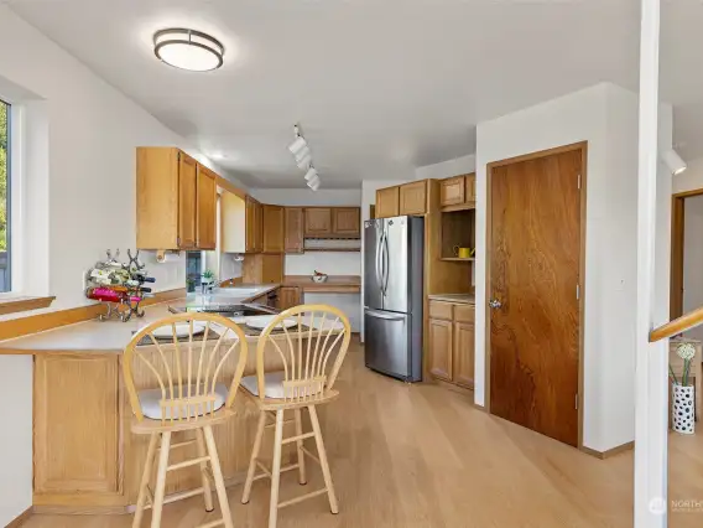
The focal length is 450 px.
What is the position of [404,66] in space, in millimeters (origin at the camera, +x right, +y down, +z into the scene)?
(311, -1170, 2656)

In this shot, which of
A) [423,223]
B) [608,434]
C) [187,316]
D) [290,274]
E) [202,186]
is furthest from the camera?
[290,274]

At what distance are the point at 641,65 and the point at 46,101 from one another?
8.88 ft

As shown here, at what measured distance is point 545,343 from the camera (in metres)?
3.30

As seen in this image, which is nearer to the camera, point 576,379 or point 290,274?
point 576,379

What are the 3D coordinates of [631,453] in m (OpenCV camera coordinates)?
(1.88, 1.26, 3.03)

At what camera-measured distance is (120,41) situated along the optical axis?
234cm

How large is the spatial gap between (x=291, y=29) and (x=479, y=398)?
3174mm

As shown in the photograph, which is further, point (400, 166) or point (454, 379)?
point (400, 166)

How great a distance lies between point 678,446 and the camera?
3119 mm

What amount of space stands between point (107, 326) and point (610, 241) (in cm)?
322

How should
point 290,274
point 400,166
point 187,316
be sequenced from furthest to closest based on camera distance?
point 290,274 > point 400,166 > point 187,316

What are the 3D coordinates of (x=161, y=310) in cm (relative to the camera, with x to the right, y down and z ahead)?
(-147, 36, 344)

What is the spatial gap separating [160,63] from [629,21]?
2.50m

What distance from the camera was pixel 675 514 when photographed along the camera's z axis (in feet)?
7.42

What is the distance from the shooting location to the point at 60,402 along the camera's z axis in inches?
86.1

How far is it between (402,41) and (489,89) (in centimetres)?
96

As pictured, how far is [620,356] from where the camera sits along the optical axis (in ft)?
10.0

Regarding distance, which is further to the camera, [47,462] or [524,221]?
[524,221]

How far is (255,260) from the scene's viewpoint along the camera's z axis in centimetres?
684

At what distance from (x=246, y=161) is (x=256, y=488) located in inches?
147

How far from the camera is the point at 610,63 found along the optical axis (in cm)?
263

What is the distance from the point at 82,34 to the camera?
2266mm
